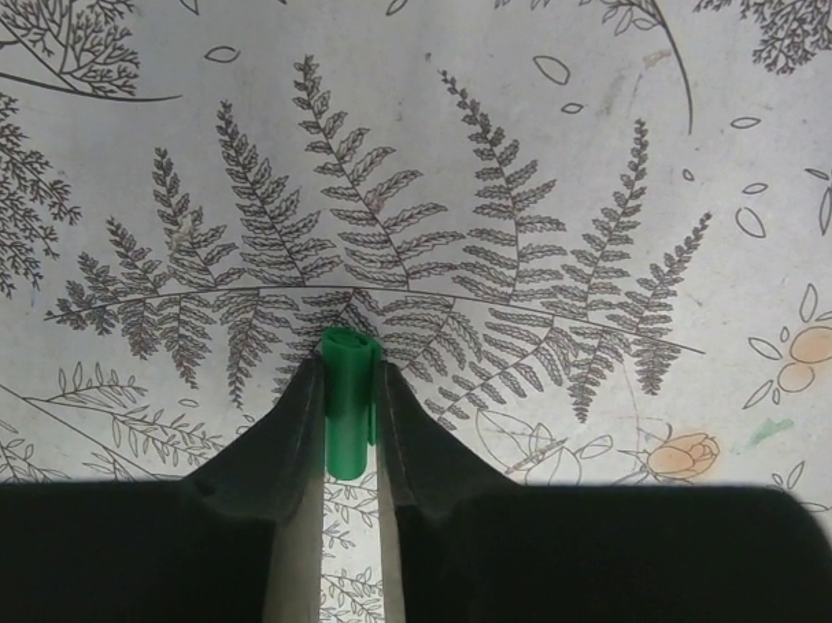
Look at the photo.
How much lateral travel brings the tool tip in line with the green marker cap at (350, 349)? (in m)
0.001 meters to the left.

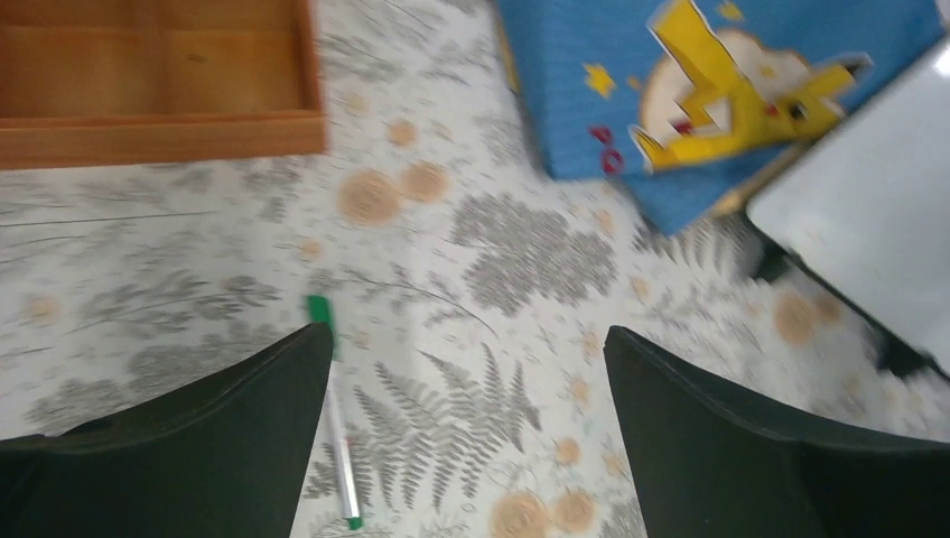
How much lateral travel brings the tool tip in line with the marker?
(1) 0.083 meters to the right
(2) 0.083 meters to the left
(2)

